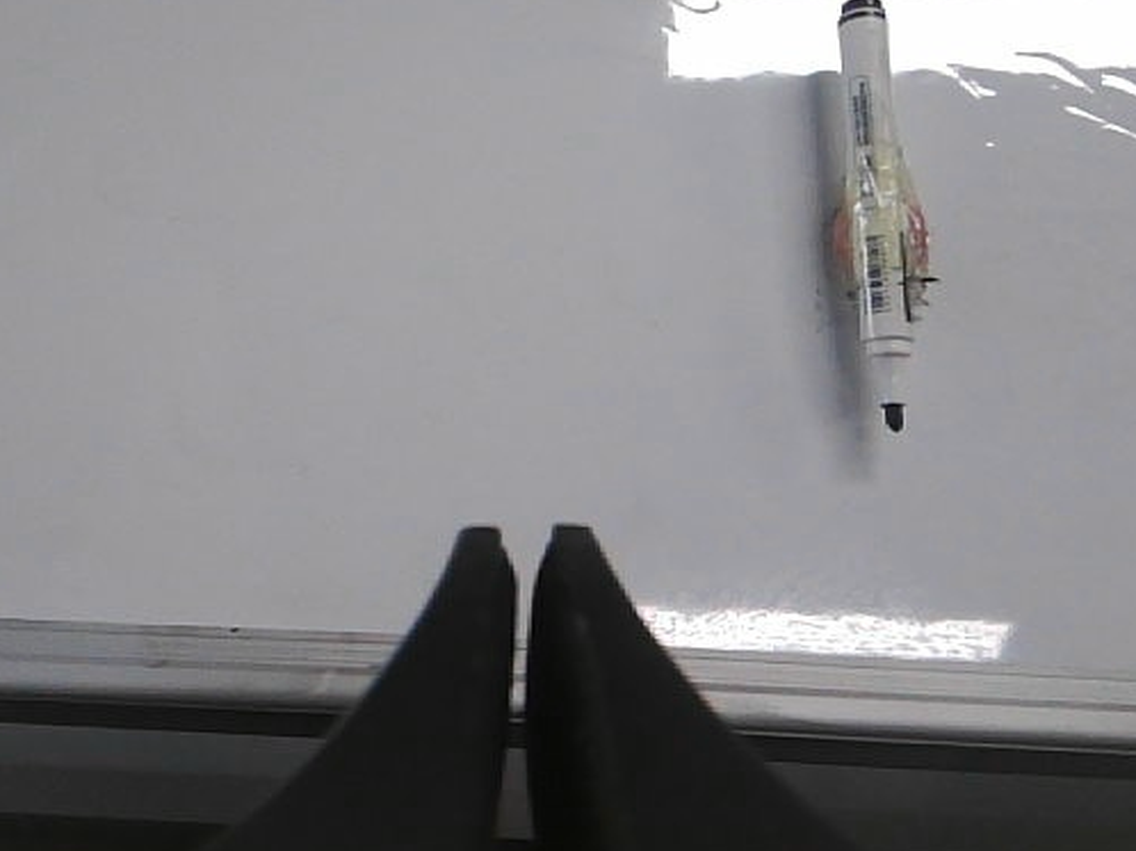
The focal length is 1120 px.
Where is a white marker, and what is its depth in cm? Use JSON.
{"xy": [879, 240], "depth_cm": 34.0}
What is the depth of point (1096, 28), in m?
0.386
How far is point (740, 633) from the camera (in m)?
0.321
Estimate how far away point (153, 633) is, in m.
0.320
